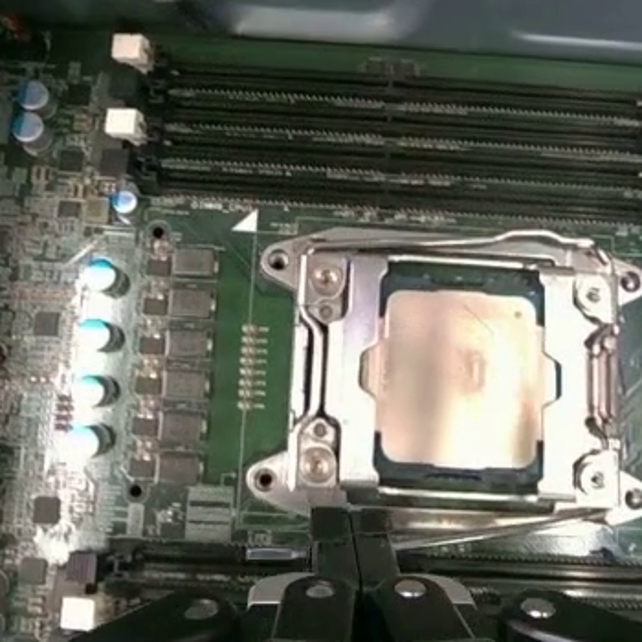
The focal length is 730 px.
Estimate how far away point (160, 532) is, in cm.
17.9
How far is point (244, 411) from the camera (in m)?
0.18
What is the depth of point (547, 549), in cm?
18.1
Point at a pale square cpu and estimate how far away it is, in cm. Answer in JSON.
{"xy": [463, 365], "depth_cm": 18.1}
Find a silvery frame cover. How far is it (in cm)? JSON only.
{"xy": [325, 365], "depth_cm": 18.3}
